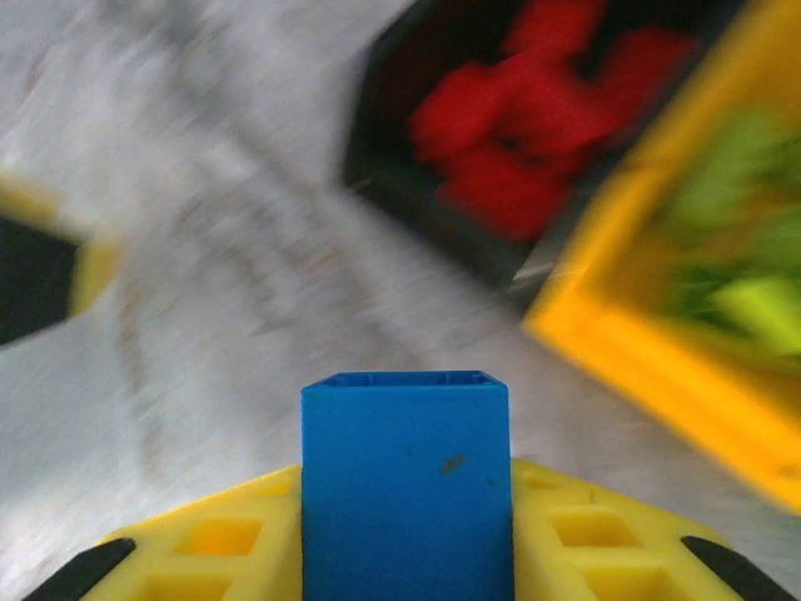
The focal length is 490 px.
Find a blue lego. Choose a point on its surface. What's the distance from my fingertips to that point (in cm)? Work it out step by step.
Where the fingertips would meet: pixel (407, 486), depth ≈ 9.3 cm
Blue lego: pixel (407, 487), depth ≈ 7.2 cm
Ahead = object depth − fingertip depth = 7.2 − 9.3 = -2.1 cm
Right of the fingertips ≈ 0.0 cm
Down from the fingertips ≈ -0.8 cm
Straight-line distance = √(ahead² + right² + down²) = √((-2.1)² + 0.0² + (-0.8)²) = 2.2 cm
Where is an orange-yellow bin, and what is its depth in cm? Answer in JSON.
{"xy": [739, 407], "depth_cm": 17.3}
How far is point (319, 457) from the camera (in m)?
0.07
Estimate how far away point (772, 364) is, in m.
0.20
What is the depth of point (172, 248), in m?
0.28
